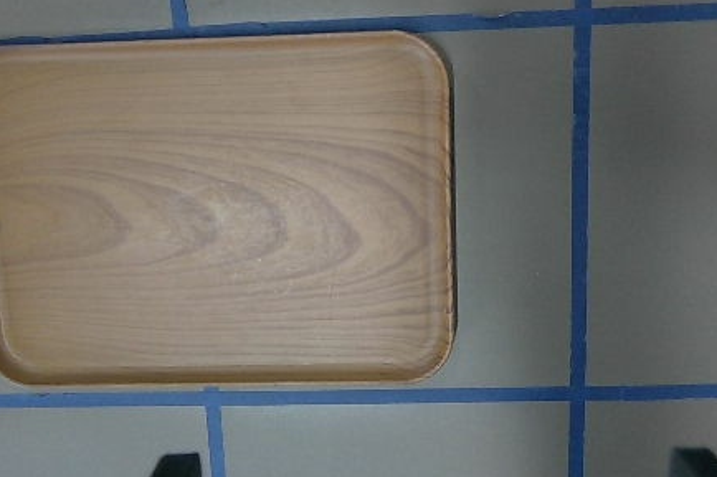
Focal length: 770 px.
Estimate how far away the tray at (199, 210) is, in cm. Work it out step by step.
Actual size ≈ 22.4 cm
Opposite edges: (198, 40), (209, 382)
Apparent size = √((209 − 198)² + (382 − 40)²) = 342 px
Distance = focal length × actual size ÷ apparent size = 770 × 22.4 ÷ 342 = 50.4 cm
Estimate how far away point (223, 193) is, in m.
0.49
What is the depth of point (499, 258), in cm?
48.8
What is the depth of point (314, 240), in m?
0.49
